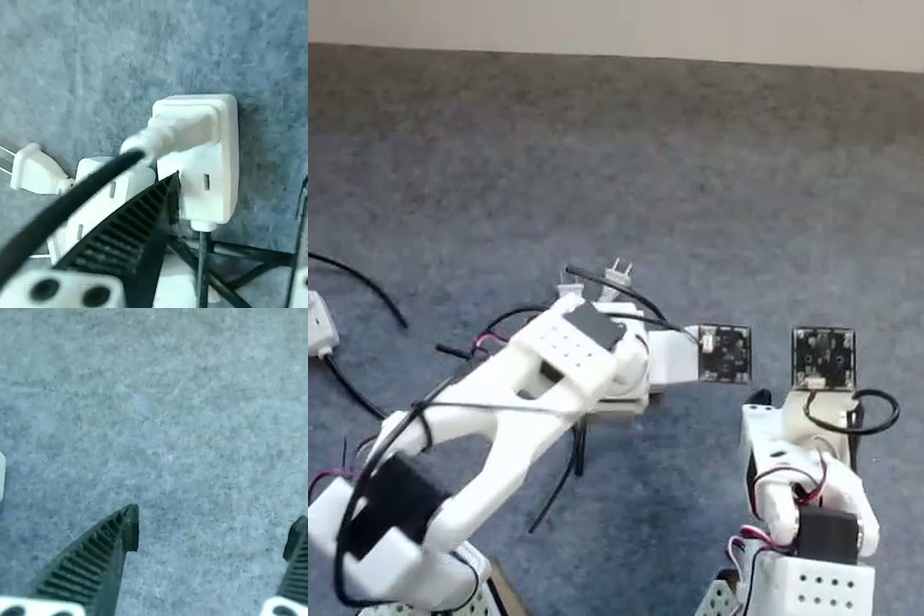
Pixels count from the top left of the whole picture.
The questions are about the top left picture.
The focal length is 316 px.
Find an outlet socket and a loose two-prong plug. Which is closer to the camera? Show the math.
Outlet socket: pixel (206, 161), depth ≈ 11.7 cm
Loose two-prong plug: pixel (29, 169), depth ≈ 15.2 cm
Comparison: 11.7 < 15.2
Closer to the camera: outlet socket
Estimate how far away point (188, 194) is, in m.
0.12
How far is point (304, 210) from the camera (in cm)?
10.4
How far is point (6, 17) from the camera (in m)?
0.14
